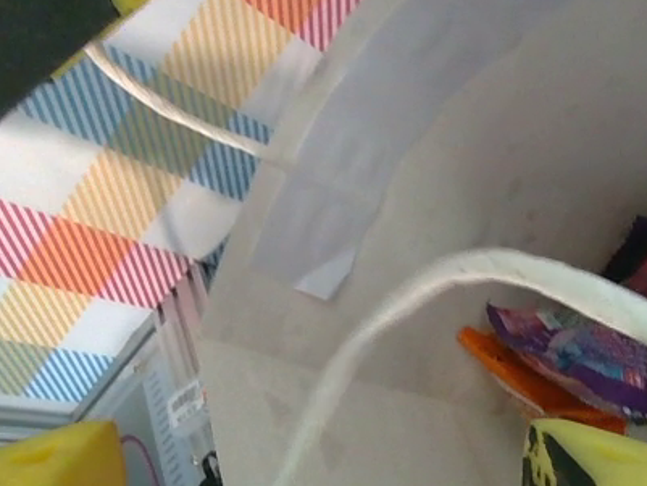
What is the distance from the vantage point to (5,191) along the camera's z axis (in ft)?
1.777

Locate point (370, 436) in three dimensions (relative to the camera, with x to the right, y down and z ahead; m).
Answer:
(0.016, 0.068, 0.227)

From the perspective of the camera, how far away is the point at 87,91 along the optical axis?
19.96 inches

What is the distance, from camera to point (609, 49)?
0.211m

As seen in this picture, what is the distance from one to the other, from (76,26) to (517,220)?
20.1 centimetres

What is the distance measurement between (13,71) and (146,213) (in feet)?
1.670

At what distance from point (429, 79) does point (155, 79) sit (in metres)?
0.374

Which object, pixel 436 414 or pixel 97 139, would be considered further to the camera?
pixel 97 139

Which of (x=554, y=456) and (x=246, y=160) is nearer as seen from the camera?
(x=554, y=456)

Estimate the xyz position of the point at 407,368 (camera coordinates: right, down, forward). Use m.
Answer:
(0.034, 0.052, 0.264)

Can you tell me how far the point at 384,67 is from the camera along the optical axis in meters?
0.194

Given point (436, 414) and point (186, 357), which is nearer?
point (436, 414)

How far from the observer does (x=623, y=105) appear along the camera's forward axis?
0.236m

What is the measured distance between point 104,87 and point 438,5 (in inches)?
15.53

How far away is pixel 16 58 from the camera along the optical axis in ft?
0.406

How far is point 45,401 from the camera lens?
2.475 ft

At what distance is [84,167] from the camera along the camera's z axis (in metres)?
0.556

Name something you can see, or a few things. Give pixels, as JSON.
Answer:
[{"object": "cord handle", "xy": [497, 267]}]
